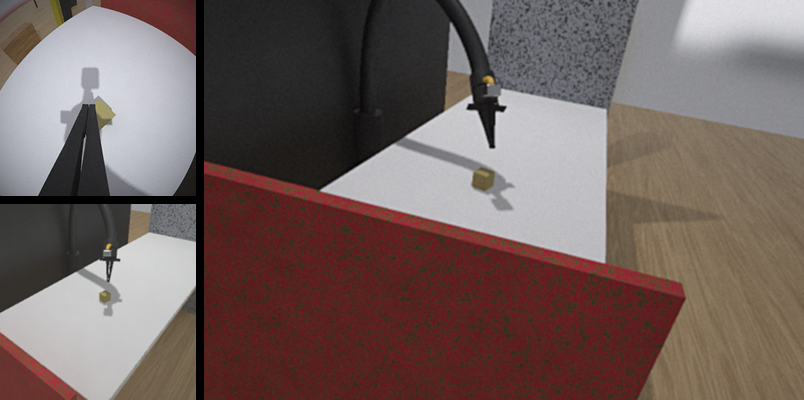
> Which object lies further away from the lens, the spot at column 12, row 62 or the cube @ column 103, row 114?
the spot at column 12, row 62
> Is the spot at column 104, row 117 less than 380 millimetres from the camera? Yes or no?
yes
> Give me the range from the camera to the spot at column 138, row 105.
211 millimetres
> distance from camera to the spot at column 127, row 107?
210 millimetres
> Length of the straight line joining the cube @ column 103, row 114 and the spot at column 126, row 46?
213 millimetres
> Can you measure the spot at column 104, row 117 to the spot at column 127, row 107?
70 millimetres
> Please tell me the depth of the spot at column 126, row 46 as seen from the camera.
264 millimetres
> Tell me how far into the scene the spot at column 116, row 111 sits, measured from the camera.
207 millimetres
